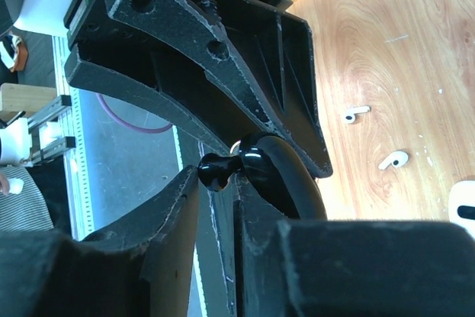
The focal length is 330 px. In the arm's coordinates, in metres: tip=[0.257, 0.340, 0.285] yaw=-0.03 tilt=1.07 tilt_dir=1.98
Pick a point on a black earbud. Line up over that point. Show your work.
Black earbud: pixel (214, 170)
Spot straight below the gripper: (375, 156)
Gap right in the picture ≈ 0.007 m, ignoring height (the point only appears left of the landing spot because of the viewpoint)
Gap up in the picture ≈ 0.002 m
Picture right, in the arm's axes = (cos(yaw), sin(yaw)) = (cos(-0.03), sin(-0.03)) = (1.000, -0.030)
Picture up, in the arm's axes = (-sin(yaw), cos(yaw)) = (0.030, 1.000)
Move = gap right * picture right + gap up * picture up = 0.007 * (1.000, -0.030) + 0.002 * (0.030, 1.000) = (0.007, 0.002) m
Goal = tip + move = (0.257, 0.340) + (0.007, 0.002) = (0.264, 0.342) m
Distance to move = sqrt(0.007^2 + 0.002^2) = 0.007 m
Lined up to begin with (within 0.02 m)? 0.007 < 0.02, so yes
